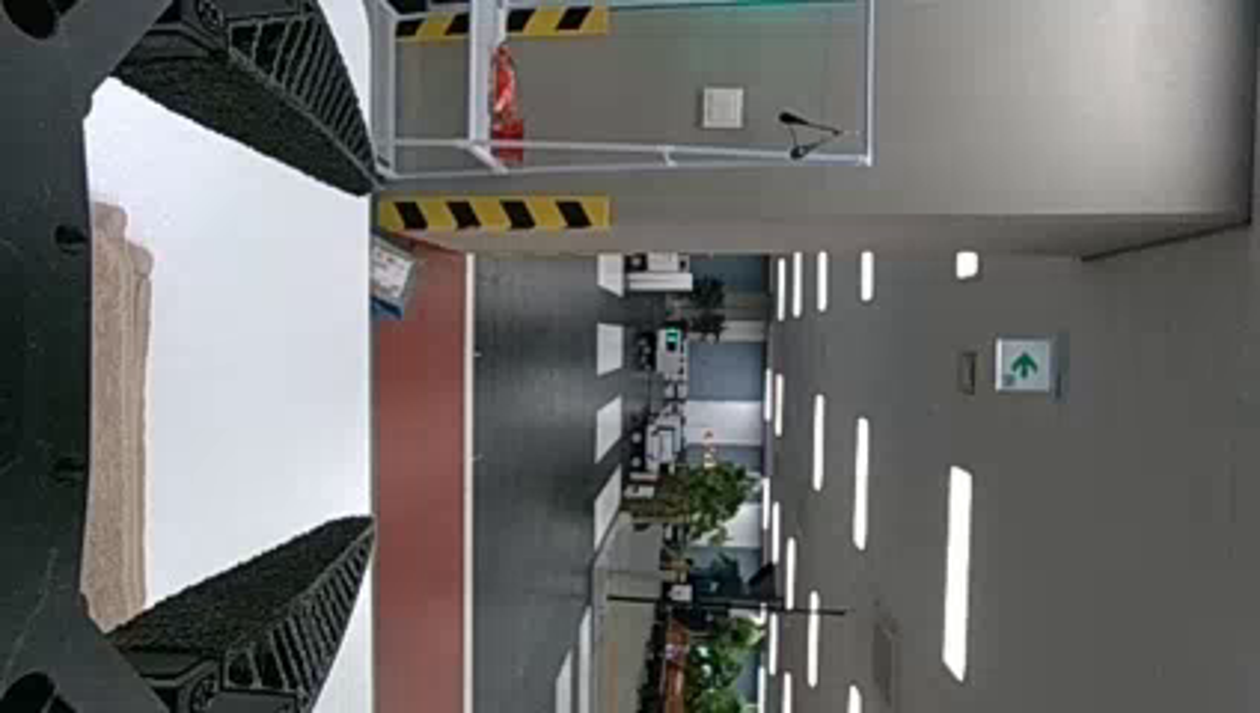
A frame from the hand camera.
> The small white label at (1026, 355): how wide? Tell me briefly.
Measured across, the small white label at (1026, 355) comes to 24.5 centimetres.
